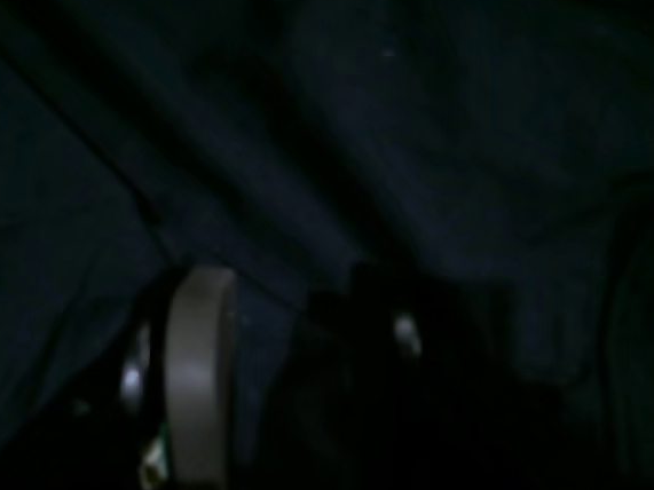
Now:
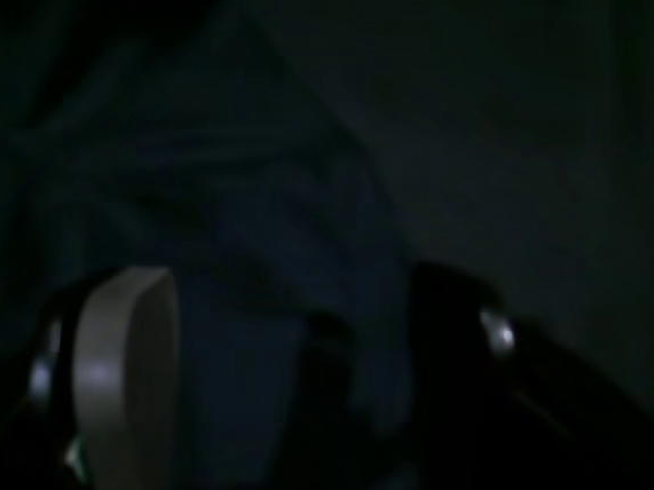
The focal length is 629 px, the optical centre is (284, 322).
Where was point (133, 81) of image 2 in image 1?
out of view
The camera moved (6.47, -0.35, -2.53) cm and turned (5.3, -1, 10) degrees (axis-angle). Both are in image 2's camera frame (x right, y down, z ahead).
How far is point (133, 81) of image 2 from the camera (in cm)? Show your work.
In image 1: out of view, so can't triangulate
Depth by eye ~ 28.0 cm
